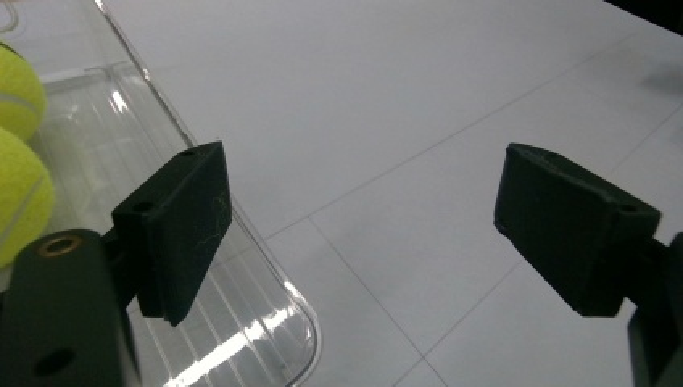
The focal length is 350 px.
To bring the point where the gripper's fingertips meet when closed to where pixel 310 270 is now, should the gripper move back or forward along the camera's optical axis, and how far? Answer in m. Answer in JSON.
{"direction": "forward", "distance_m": 0.069}

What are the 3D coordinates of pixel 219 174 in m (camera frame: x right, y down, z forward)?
(-0.033, -0.005, 0.096)

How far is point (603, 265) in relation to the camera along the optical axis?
73mm

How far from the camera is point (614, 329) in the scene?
0.18 meters

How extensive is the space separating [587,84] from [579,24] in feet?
0.46

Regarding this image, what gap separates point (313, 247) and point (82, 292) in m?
0.13

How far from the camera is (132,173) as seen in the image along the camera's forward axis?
192 mm

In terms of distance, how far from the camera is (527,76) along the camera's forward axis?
329 millimetres

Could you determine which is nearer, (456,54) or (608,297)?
(608,297)

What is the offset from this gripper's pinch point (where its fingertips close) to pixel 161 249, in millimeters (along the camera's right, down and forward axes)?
(-41, 16, -38)

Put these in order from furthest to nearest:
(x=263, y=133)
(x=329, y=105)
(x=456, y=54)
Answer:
(x=456, y=54), (x=329, y=105), (x=263, y=133)

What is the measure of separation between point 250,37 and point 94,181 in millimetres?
175

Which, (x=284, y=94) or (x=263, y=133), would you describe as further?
(x=284, y=94)

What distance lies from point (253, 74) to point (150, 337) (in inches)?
7.58

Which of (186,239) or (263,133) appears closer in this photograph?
(186,239)

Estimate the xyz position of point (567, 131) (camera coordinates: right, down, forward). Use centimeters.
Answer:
(18.7, -5.1, 28.6)

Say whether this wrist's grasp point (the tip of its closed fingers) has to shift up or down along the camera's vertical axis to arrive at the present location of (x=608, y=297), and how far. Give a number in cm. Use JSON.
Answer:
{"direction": "down", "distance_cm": 2.7}

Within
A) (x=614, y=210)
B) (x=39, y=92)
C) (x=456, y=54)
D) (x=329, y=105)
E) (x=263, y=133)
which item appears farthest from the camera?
(x=456, y=54)

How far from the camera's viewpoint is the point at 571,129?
0.945ft

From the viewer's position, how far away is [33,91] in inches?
6.72

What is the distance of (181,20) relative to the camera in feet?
0.97

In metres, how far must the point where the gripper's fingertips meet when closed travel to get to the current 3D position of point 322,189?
0.10

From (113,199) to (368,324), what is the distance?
0.473ft

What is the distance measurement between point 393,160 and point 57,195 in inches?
7.48

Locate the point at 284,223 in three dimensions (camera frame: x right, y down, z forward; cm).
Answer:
(-3.1, 1.6, 19.0)

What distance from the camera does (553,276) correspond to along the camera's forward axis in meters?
0.08

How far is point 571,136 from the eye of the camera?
11.14 inches
